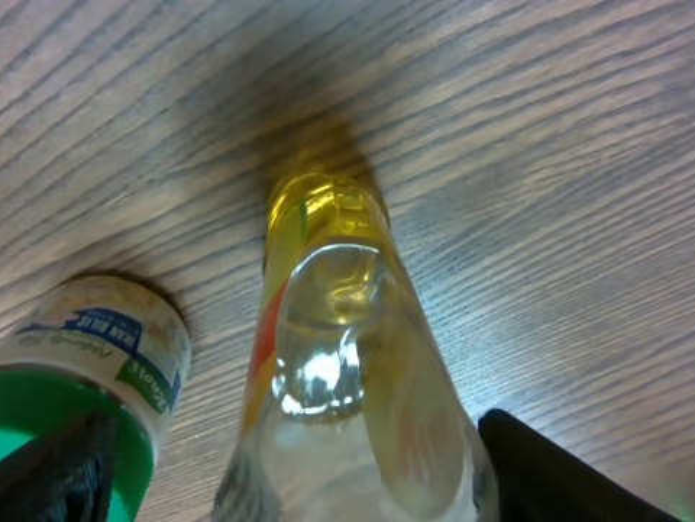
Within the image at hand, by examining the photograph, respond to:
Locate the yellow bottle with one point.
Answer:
(340, 361)

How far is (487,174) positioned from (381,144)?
0.042 meters

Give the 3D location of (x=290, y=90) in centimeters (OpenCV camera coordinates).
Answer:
(-2.0, -5.9, 16.1)

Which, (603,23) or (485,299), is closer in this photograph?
(603,23)

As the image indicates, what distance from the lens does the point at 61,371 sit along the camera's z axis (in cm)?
13.1

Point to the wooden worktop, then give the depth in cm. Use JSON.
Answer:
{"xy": [574, 173], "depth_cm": 18.3}

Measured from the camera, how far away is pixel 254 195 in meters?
0.176

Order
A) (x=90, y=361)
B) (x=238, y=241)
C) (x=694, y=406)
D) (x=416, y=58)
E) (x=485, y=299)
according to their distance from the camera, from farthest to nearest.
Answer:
(x=694, y=406)
(x=485, y=299)
(x=238, y=241)
(x=416, y=58)
(x=90, y=361)

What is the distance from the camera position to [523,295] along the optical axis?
8.05 inches

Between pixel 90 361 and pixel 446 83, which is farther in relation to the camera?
pixel 446 83

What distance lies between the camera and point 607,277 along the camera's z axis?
20.4 cm

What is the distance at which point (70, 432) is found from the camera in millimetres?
75

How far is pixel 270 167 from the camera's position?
0.563ft

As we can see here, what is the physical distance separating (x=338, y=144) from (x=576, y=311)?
12.7 cm

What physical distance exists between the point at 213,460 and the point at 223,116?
0.172 meters

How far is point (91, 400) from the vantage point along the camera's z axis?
0.423ft

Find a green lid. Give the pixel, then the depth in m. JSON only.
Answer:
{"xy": [65, 392], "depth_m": 0.126}

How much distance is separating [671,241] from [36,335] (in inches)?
9.37

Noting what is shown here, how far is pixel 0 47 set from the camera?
14.6cm

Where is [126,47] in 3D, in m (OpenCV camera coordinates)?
(-0.074, -0.071, 0.150)
